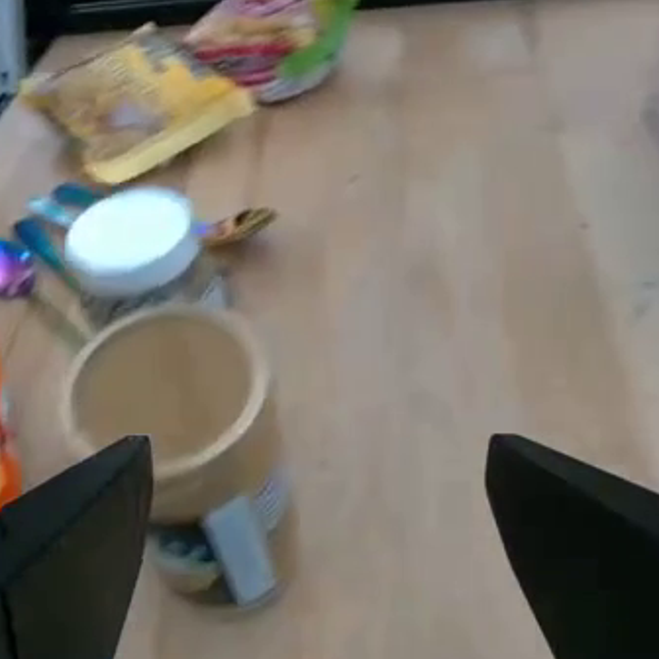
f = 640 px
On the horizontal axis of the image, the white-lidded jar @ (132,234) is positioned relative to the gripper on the left.
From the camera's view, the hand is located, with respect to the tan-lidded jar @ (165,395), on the right.
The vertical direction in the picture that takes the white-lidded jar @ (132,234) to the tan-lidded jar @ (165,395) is down.
